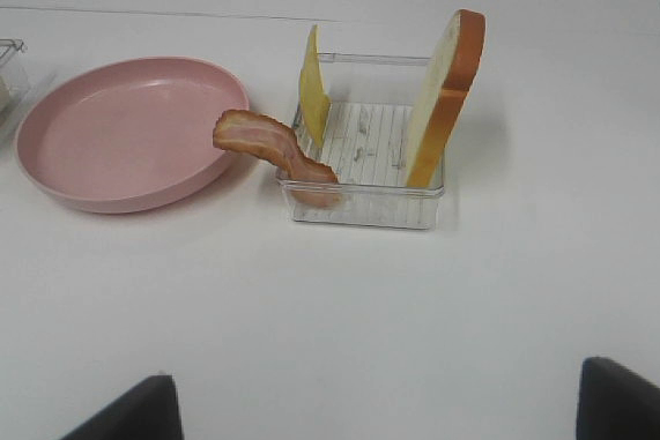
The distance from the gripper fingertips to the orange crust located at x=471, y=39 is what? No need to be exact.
The orange crust located at x=471, y=39 is 35 cm away.
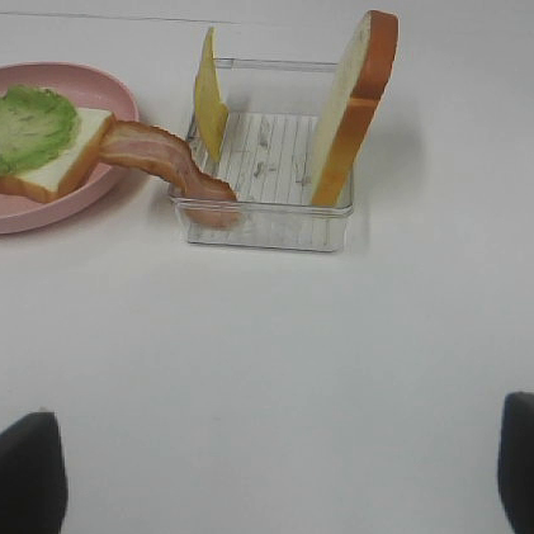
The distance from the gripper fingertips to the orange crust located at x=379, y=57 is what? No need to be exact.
The orange crust located at x=379, y=57 is 34 cm away.
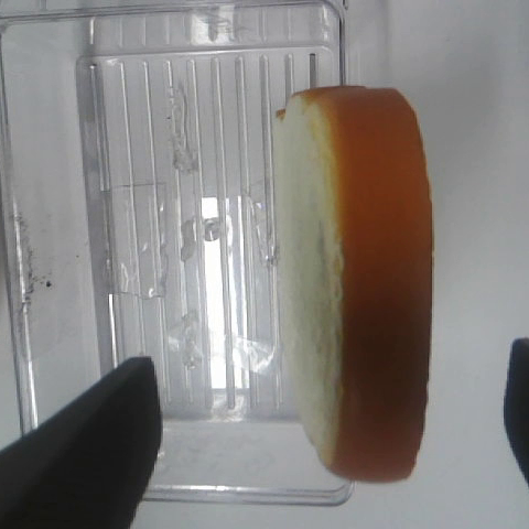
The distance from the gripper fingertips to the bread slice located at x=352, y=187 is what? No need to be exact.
The bread slice located at x=352, y=187 is 4 cm away.
